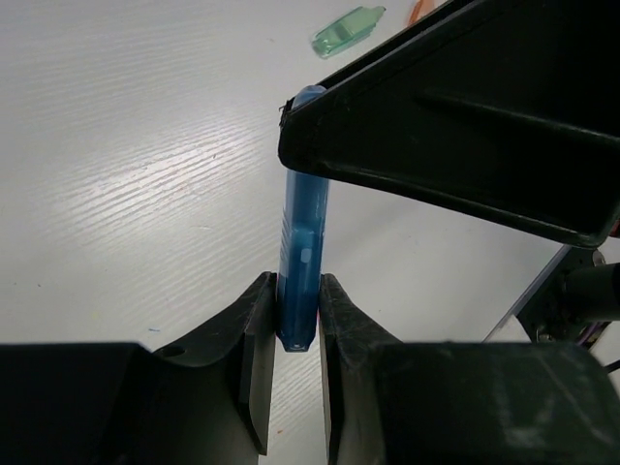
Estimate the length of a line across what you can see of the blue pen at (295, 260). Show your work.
Actual span ≈ 1.3 cm
Endpoints: (280, 259), (320, 263)
Apparent span = √((320 − 280)² + (263 − 259)²) = 40 px
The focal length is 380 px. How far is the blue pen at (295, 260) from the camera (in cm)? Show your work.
Depth = focal length × actual span / apparent span = 380 × 1.3 / 40 = 12.3 cm
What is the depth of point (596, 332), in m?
0.47
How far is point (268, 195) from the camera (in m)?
0.30
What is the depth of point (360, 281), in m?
0.32
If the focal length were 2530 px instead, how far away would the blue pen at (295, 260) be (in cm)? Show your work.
Depth = focal length × actual span / apparent span = 2530 × 1.3 / 40 = 82.2 cm
